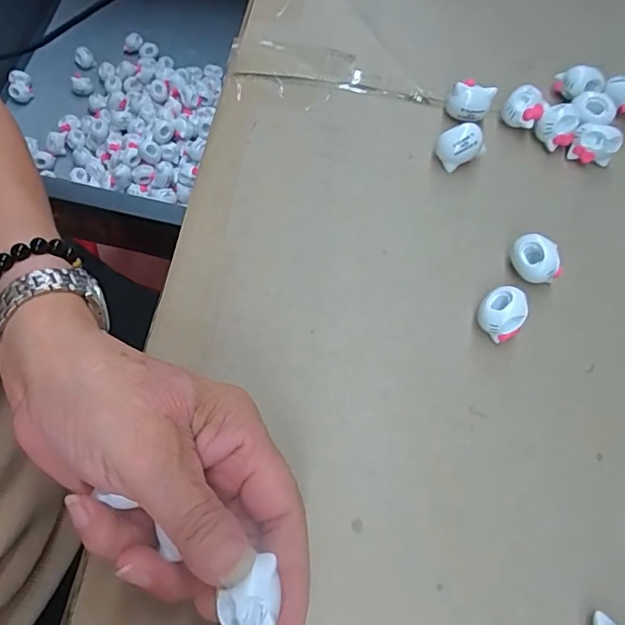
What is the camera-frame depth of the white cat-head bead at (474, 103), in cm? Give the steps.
Edge pixels: (473, 80), (454, 121)
Real span across the line of sight ≈ 2.8 cm
Apparent span = √((473 - 454)² + (121 - 80)²) = 45 px
Focal length ≈ 510 px
Depth = focal length · real span / apparent span = 510 · 2.8 / 45 = 31.7 cm
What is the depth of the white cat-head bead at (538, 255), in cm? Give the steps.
Edge pixels: (508, 259), (560, 259)
Real span across the line of sight ≈ 2.8 cm
Apparent span = 560 - 508 = 52 px
Depth = focal length · real span / apparent span = 510 · 2.8 / 52 = 27.5 cm
